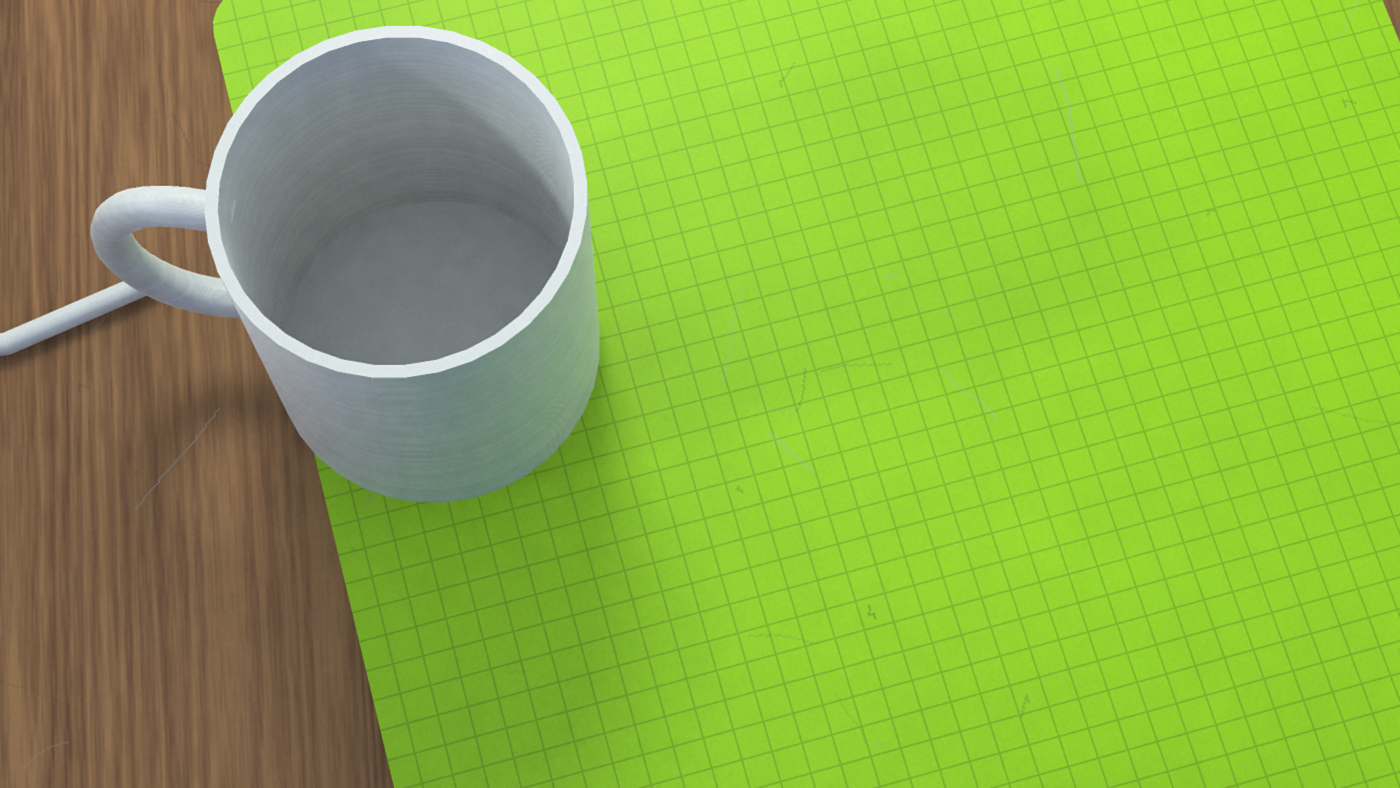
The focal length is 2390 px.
3D distance between the mug at [395, 258] and the surface at [260, 119]: 0.094 m
estimated depth of the surface at [260, 119]: 0.565 m
the surface at [473, 214] ↔ the surface at [334, 85] distance: 0.086 m
camera-to-mug at [395, 258] distance: 0.652 m
farther object (the surface at [473, 214] | the surface at [157, 222]): the surface at [473, 214]
